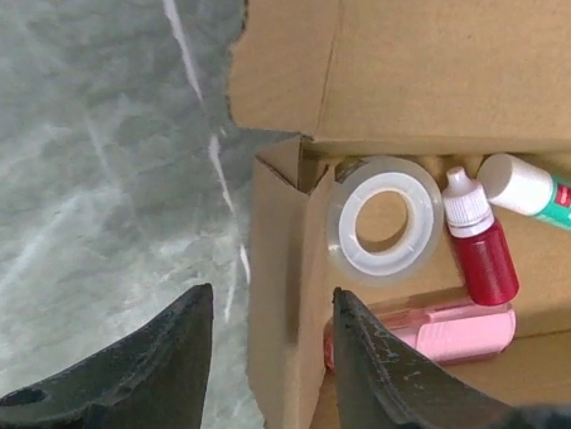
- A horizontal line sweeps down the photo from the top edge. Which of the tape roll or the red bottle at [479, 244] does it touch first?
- The tape roll.
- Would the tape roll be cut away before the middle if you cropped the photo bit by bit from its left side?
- No.
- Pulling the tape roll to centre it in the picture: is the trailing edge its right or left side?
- Right.
